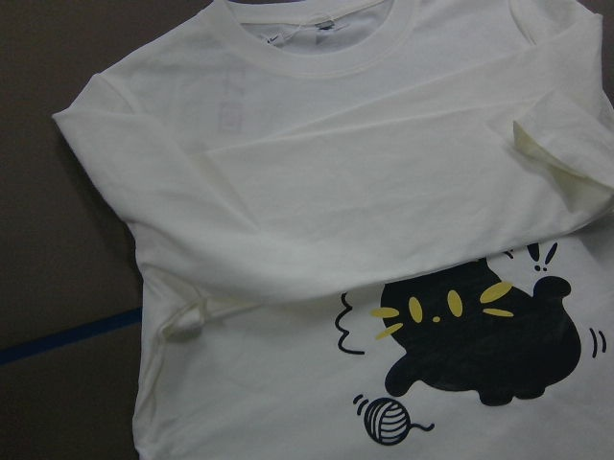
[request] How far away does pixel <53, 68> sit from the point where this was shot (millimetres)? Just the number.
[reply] 368
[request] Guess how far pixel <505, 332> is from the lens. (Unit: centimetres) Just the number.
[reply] 32.5
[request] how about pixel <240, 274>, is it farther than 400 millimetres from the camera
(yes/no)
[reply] No.
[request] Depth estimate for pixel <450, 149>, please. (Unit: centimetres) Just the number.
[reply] 37.2
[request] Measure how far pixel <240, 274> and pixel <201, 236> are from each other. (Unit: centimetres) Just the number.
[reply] 4.2
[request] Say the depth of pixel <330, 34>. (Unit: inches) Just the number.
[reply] 15.7
